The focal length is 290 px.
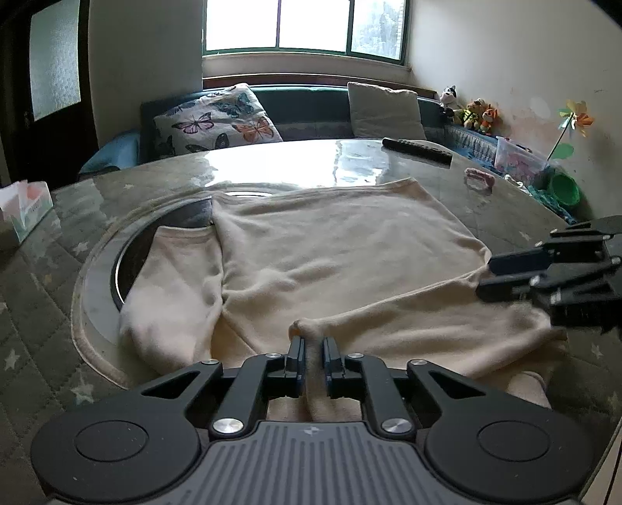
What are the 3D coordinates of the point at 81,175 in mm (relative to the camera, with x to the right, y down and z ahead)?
(-974, -411, 870)

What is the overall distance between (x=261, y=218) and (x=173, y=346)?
0.20 metres

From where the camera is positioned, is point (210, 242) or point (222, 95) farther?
point (222, 95)

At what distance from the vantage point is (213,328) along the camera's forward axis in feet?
0.57

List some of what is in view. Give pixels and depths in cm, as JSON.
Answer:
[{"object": "cream garment", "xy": [331, 253], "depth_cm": 27.0}]

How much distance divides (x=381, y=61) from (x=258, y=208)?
2.97 metres

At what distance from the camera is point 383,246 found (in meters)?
0.28

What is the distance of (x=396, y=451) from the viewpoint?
51 mm

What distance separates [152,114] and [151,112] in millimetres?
21

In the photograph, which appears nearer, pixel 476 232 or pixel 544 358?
pixel 544 358

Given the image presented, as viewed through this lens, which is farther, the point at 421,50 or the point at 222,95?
the point at 421,50

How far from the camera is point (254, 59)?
75.60 inches

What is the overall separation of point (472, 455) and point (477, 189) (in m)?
0.52

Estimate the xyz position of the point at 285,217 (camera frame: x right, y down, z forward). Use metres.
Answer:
(-0.031, -0.063, 0.320)

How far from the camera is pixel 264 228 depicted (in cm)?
30.0

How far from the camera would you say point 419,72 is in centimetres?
228.3

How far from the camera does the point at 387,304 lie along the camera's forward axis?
205 millimetres

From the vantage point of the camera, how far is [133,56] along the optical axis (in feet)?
3.77
